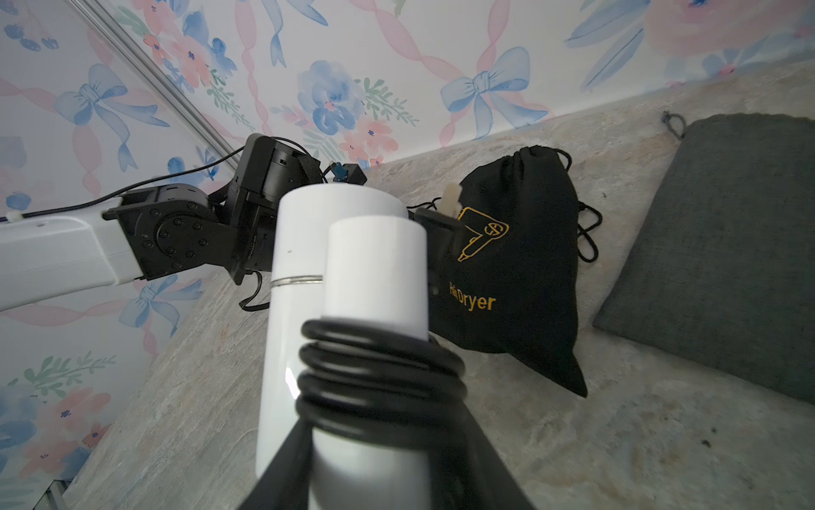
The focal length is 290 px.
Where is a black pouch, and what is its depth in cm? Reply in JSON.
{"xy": [505, 303], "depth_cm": 27.0}
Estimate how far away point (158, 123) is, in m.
0.716
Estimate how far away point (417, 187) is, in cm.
57.8
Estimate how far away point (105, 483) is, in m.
0.498
